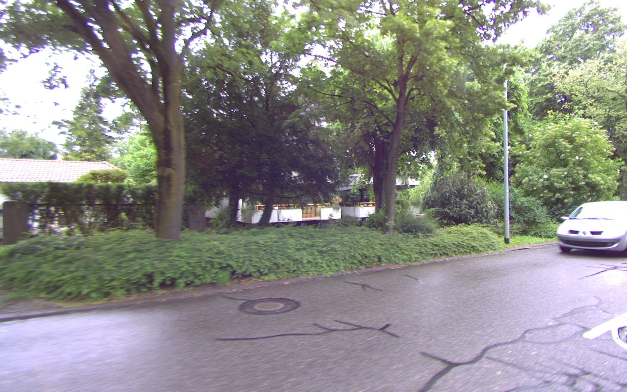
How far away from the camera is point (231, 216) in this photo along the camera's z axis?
14.0 m

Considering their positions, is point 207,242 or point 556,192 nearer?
point 207,242

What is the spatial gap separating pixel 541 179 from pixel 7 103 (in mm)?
20216

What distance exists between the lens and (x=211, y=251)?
21.2 ft

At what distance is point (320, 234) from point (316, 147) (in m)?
4.35

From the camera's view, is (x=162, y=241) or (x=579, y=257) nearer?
(x=162, y=241)

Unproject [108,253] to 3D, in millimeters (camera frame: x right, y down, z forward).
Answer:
(-3858, 985, 5971)

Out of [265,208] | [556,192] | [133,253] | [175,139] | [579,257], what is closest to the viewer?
[133,253]

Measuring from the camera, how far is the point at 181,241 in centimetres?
663

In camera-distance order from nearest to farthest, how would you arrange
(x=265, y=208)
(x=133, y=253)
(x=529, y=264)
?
1. (x=133, y=253)
2. (x=529, y=264)
3. (x=265, y=208)

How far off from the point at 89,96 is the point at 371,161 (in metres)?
14.2

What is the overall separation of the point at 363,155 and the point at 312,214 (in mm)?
9226

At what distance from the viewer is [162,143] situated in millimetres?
6347

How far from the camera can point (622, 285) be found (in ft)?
18.8

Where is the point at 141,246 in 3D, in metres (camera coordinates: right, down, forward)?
(-3.40, 0.90, 6.26)

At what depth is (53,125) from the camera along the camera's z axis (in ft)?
26.5

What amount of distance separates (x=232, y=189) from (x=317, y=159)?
3.94 metres

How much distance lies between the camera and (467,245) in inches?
415

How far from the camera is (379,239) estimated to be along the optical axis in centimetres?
907

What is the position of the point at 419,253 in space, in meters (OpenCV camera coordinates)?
(2.98, 1.51, 9.23)

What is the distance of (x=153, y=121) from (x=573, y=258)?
1098 cm

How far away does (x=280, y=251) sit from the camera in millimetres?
7086

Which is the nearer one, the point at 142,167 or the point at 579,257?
the point at 579,257
